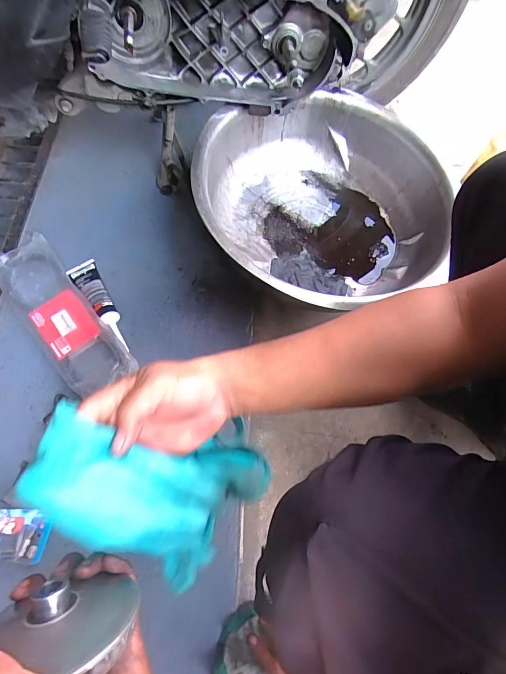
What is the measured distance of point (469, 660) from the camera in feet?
0.717

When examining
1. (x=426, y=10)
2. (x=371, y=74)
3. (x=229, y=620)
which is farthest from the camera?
(x=371, y=74)

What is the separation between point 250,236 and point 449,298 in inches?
20.07

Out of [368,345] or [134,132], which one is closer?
[368,345]

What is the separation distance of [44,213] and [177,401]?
2.362ft

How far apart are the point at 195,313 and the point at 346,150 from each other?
493 mm

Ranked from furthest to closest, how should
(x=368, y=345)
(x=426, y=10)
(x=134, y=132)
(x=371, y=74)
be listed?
(x=134, y=132), (x=371, y=74), (x=426, y=10), (x=368, y=345)

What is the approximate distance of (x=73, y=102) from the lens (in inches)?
24.62

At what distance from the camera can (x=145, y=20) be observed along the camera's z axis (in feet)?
1.839

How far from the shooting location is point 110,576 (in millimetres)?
297

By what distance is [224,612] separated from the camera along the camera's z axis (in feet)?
1.822

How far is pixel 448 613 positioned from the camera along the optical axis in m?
0.221

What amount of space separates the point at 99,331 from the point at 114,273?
0.142 metres

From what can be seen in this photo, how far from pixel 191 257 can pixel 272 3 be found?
1.405 ft

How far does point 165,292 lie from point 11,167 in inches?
19.56

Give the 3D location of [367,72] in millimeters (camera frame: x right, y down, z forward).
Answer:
(235, -547, 741)

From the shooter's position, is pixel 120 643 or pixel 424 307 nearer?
pixel 120 643

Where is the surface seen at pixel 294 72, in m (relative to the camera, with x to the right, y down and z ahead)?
(0.065, -0.415, 0.562)

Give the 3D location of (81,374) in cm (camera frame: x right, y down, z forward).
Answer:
(-31.1, 6.8, 65.3)

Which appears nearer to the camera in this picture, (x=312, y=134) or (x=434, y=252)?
(x=434, y=252)

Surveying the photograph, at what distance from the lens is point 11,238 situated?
764 millimetres

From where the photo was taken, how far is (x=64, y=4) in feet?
1.371

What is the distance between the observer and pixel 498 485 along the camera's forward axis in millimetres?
298
